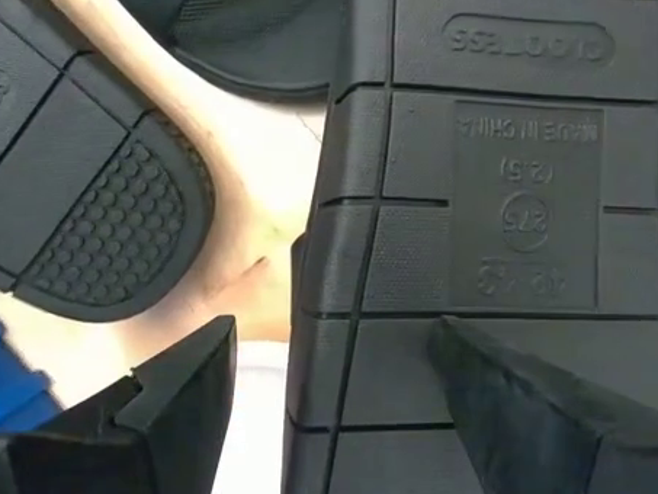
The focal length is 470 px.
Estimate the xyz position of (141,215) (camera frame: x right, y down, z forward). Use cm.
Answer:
(-6.3, -1.0, 15.3)

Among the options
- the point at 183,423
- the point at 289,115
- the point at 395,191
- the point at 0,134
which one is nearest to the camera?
the point at 183,423

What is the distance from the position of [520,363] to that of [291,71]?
119mm

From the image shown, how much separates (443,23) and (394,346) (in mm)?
71

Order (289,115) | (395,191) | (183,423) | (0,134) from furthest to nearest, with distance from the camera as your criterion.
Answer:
(289,115) > (0,134) > (395,191) > (183,423)

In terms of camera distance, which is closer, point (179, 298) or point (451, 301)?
point (451, 301)

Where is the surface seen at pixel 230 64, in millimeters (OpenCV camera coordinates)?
(-33, -61, 156)

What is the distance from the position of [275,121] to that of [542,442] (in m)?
0.14

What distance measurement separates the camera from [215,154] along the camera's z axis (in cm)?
18.1

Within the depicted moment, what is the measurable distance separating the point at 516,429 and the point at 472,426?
0.01 metres

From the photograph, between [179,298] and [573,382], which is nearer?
[573,382]

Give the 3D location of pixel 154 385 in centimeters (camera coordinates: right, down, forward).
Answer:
(-2.6, 2.1, 6.8)

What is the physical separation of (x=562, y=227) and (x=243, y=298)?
12.3 cm

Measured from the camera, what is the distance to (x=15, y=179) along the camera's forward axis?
14.2 cm

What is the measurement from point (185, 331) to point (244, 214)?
0.06 m

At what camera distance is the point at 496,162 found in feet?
0.35

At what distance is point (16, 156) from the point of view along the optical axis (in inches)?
5.52

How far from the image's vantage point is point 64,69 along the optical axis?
139 millimetres

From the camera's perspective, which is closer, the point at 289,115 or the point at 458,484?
the point at 458,484

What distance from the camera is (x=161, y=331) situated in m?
0.20

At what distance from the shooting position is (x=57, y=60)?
138 millimetres

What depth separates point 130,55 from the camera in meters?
0.17

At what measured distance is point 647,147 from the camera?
11.2 cm
